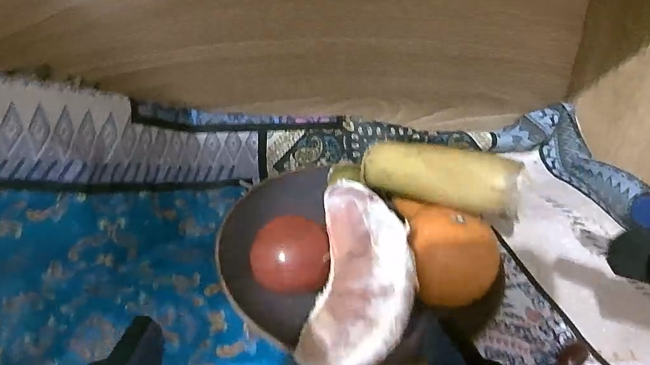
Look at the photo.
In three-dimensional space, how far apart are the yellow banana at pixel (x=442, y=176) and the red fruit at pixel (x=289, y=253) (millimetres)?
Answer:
Approximately 98 mm.
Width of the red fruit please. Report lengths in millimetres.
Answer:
Approximately 45 mm.
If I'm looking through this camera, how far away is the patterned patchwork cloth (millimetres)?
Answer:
Approximately 217 mm.
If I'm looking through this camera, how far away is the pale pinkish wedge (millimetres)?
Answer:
Approximately 195 mm.
